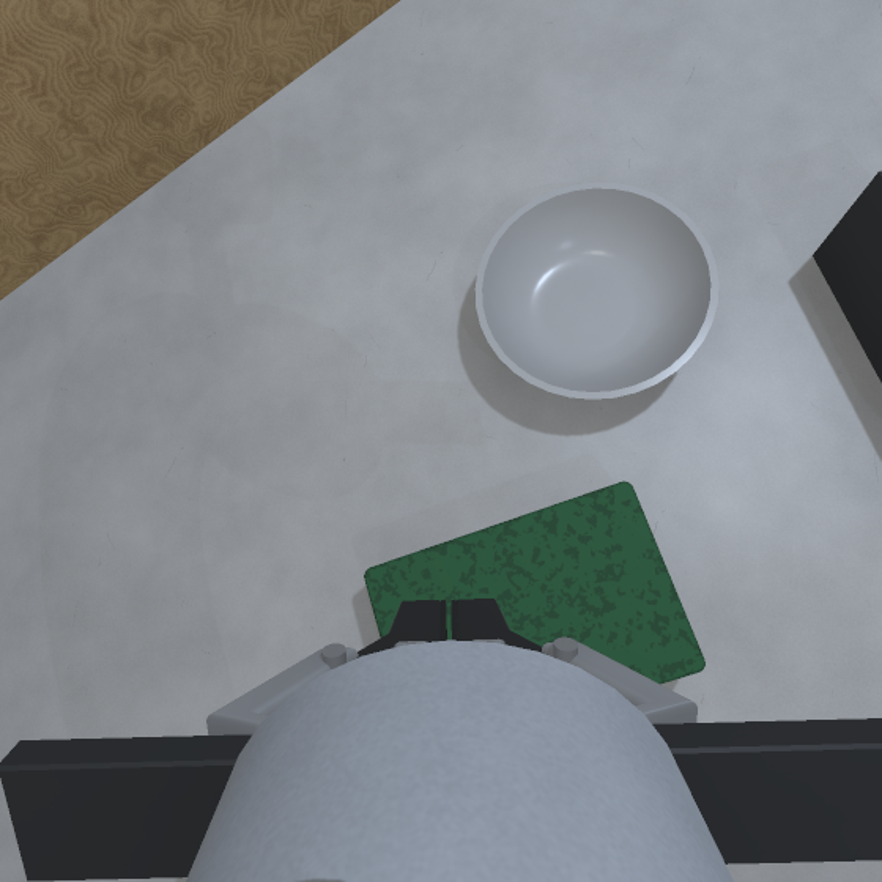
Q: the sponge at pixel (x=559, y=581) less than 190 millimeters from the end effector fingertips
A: Yes.
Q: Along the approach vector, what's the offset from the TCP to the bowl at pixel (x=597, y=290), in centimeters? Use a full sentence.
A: Only counting the approach direction, the bowl at pixel (x=597, y=290) is forward of the fingertip plane by 16.0 centimeters.
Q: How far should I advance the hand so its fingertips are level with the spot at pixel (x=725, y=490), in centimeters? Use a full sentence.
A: The fingertips would come level with the spot at pixel (x=725, y=490) after a forward move of 11.3 centimeters.
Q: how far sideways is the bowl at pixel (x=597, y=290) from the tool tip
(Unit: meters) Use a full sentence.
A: The lateral shift required before the jaws line up with the bowl at pixel (x=597, y=290) is 0.069 meters to the right.
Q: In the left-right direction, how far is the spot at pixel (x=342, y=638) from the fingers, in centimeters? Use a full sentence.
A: Measured sideways from the fingers, the position of the spot at pixel (x=342, y=638) is 4.4 centimeters to the left.
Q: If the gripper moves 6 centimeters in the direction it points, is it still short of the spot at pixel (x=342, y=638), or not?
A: Yes.
